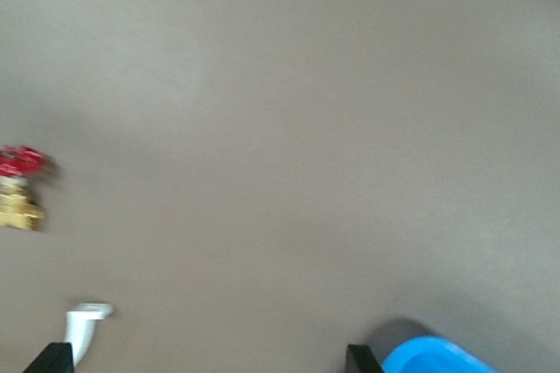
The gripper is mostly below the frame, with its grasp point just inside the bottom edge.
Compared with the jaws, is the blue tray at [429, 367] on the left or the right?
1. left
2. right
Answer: 2
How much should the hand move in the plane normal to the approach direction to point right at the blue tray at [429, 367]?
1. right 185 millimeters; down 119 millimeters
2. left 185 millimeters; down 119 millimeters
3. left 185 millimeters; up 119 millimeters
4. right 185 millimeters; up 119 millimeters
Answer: 1
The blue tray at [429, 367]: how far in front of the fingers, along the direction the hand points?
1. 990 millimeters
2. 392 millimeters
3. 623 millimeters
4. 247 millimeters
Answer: 4
